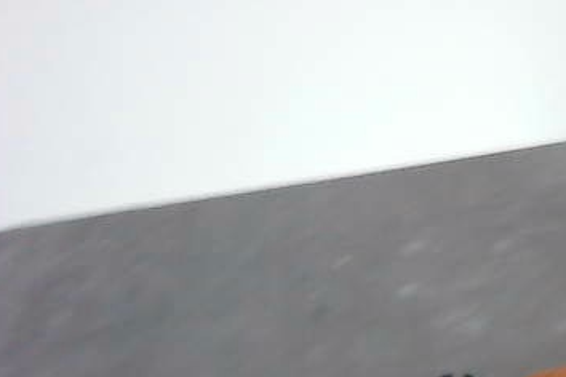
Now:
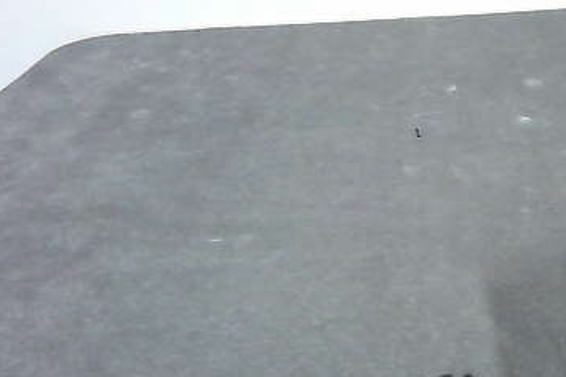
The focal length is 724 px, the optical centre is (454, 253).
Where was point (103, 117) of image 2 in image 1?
[21, 327]
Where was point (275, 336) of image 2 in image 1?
out of view
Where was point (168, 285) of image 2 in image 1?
out of view
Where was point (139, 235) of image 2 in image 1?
out of view
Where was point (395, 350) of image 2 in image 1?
out of view
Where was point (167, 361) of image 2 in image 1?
out of view
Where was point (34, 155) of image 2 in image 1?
out of view
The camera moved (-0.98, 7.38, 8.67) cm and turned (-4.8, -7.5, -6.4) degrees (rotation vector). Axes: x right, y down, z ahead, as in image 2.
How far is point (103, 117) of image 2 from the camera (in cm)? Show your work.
In image 1: (21, 327)
Lens distortion: small
Corrected for the turn = (21, 327) rotated by (4.8, 7.5, 6.4) degrees = (140, 223)
Disparity in y = 223 - 117 = 106 px
Pixels from centre = 223 - 253 = -30 px
Depth = (focal length × move down - pixels from centre × move ahead) / disparity = (724 × 7.38 - (-30) × 8.67) / 106 = (5343.12 - (-260.1)) / 106 = 5603.22 / 106 = 52.9 cm
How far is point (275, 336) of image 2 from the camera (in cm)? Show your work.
In image 1: out of view, so can't triangulate
Depth by eye ≈ 32.3 cm
